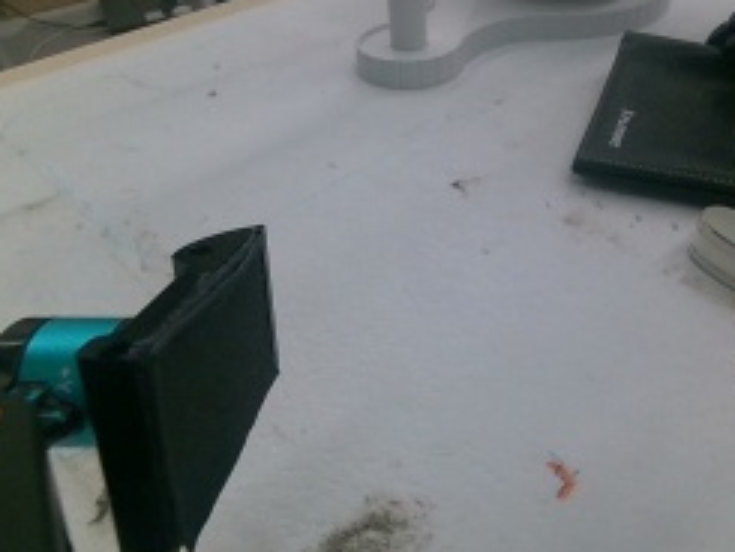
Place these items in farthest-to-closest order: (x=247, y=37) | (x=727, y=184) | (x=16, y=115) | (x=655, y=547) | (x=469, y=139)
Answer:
1. (x=247, y=37)
2. (x=16, y=115)
3. (x=469, y=139)
4. (x=727, y=184)
5. (x=655, y=547)

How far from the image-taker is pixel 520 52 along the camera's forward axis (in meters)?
0.362

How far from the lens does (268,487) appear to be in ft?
0.588

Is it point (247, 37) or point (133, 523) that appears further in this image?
point (247, 37)

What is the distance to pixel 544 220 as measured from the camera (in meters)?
0.248

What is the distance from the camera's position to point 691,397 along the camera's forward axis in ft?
0.596

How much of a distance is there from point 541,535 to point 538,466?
0.063ft

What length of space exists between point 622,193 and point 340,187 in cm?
11.8

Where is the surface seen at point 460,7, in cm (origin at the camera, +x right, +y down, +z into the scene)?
(5.6, -16.2, 38.3)

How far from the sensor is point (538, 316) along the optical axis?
0.212 m

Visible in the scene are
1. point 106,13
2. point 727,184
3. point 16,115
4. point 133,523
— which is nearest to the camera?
point 133,523

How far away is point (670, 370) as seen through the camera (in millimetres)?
190

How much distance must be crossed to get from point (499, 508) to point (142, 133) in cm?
25.1

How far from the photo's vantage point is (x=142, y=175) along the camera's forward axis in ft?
0.983

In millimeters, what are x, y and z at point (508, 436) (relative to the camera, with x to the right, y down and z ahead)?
(40, 45, 181)

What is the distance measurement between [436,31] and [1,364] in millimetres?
323

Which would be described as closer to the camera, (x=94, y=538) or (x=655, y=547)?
(x=655, y=547)

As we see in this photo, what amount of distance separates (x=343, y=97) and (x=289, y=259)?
126 mm

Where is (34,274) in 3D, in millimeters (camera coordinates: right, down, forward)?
(-120, -1, 255)

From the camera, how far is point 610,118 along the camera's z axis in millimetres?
274

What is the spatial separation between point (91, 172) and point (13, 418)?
0.842 feet

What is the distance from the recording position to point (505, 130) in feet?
0.988

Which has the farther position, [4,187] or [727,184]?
[4,187]
